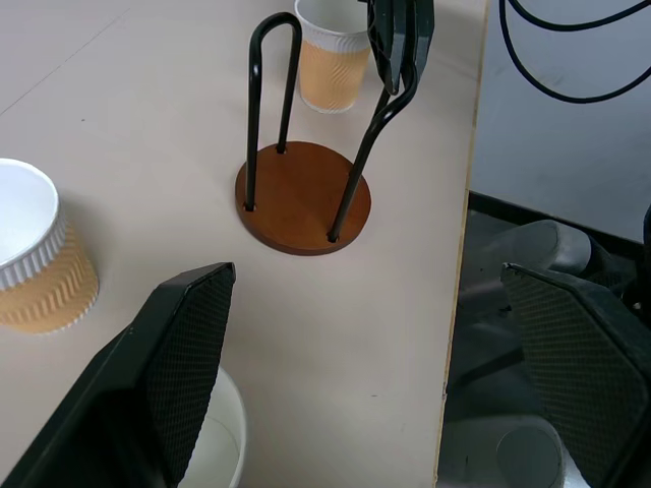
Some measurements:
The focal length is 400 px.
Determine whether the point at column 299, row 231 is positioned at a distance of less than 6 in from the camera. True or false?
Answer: False.
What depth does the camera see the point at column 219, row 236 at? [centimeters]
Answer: Approx. 29.6 cm.
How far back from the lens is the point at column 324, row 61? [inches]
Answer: Approx. 13.3 in.
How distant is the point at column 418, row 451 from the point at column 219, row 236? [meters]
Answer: Approx. 0.196 m.
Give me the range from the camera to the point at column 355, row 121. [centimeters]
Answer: Approx. 37.8 cm.
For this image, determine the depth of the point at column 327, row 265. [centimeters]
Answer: Approx. 29.2 cm.
